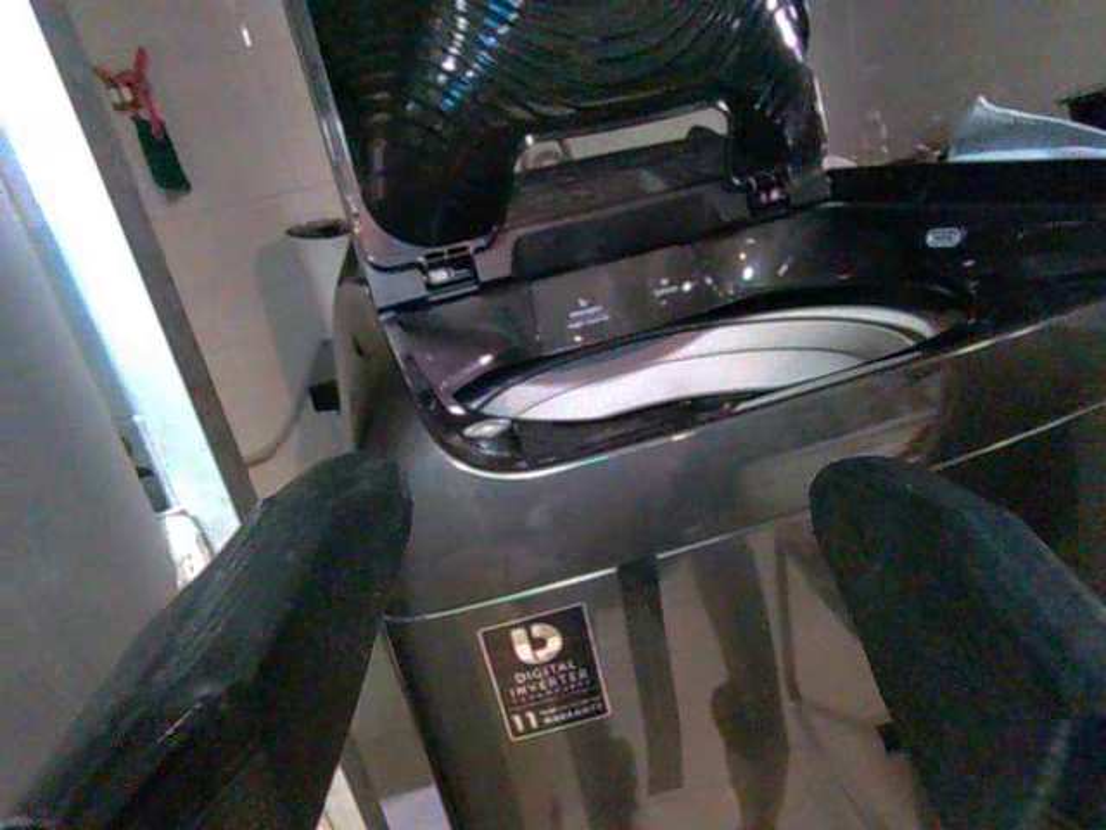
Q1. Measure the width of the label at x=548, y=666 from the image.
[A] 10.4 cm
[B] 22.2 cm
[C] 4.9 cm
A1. C

